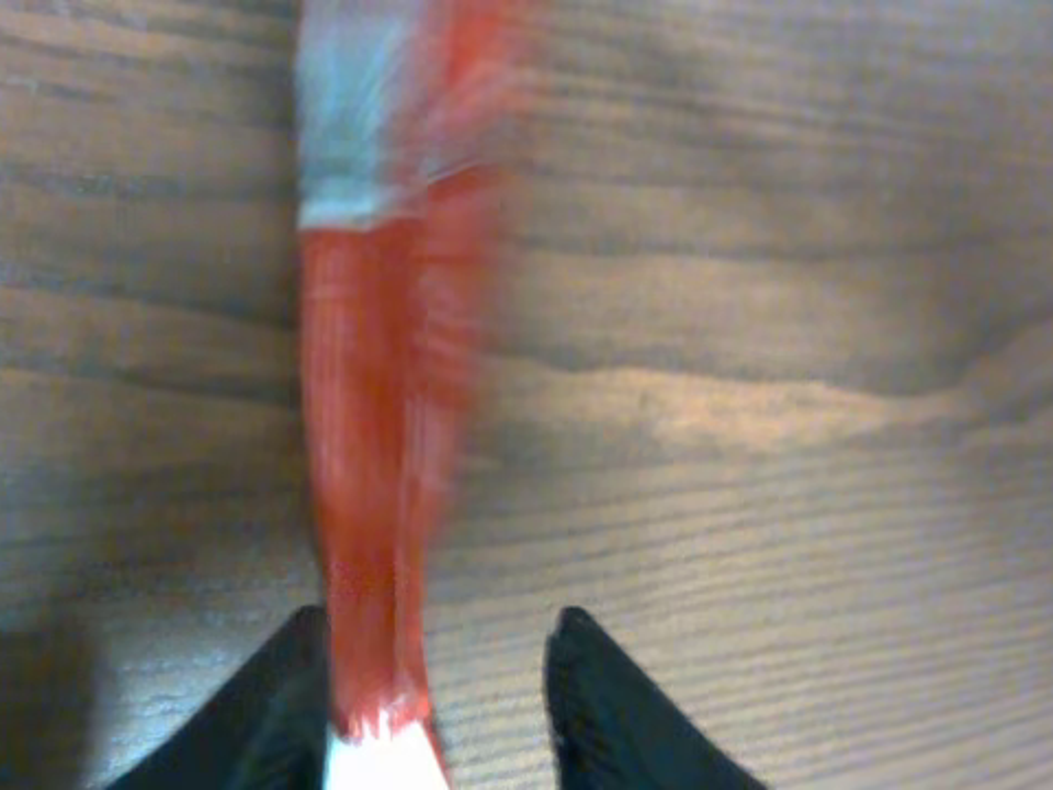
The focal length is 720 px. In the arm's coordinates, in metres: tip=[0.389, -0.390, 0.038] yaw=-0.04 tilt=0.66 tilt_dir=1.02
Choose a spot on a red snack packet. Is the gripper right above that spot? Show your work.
Red snack packet: at (406, 95)
Going straight down, the gripper lands at: (355, 602)
Error right in the picture ≈ 0.007 m
Error up in the picture ≈ 0.097 m
Picture right, in the arm's axes = (cos(yaw), sin(yaw)) = (cos(-0.04), sin(-0.04)) = (0.999, -0.040)
Picture up, in the arm's axes = (-sin(yaw), cos(yaw)) = (0.040, 0.999)
Move = error right × picture right + error up × picture up = 0.007 × (0.999, -0.040) + 0.097 × (0.040, 0.999) = (0.011, 0.097) m
Target = tip + move = (0.389, -0.390) + (0.011, 0.097) = (0.400, -0.293) m
Distance to move = √(0.011² + 0.097²) = 0.098 m
Lined up (within 0.02 m)? 0.098 ≥ 0.02, so no
